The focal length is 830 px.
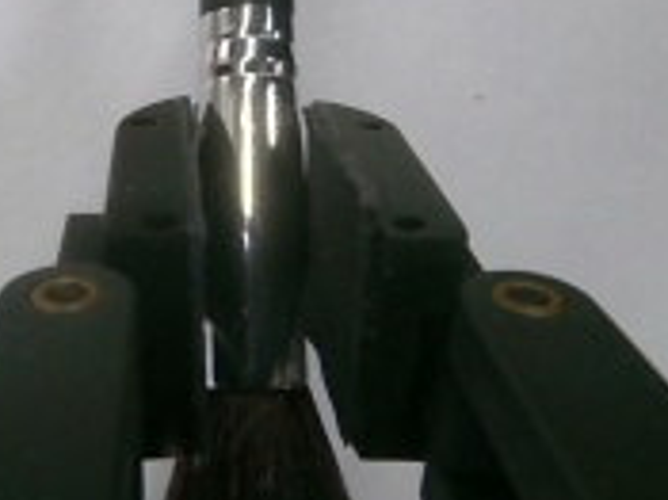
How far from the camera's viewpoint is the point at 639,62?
0.201 meters

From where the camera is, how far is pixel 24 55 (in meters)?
0.161

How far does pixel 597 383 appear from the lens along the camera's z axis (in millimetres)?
72

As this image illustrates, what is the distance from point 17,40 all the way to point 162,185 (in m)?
0.092

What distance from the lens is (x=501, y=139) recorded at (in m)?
0.185

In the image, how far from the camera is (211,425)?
0.096 m

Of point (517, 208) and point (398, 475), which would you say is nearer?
point (398, 475)

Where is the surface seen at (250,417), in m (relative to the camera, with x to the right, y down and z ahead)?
(-0.010, 0.020, 0.098)

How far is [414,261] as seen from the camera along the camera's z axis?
0.084 meters

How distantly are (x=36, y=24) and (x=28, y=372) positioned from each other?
0.119 meters

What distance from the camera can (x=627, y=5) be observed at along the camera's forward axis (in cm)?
20.4

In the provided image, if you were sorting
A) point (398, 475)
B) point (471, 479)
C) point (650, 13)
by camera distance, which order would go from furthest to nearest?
point (650, 13) > point (398, 475) > point (471, 479)

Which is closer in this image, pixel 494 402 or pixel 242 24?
pixel 494 402

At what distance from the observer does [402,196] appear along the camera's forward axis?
0.296ft

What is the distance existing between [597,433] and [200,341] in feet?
0.126

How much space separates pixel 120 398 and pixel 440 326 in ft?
0.118

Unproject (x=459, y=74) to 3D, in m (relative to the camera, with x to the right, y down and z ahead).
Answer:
(0.027, -0.038, 0.187)
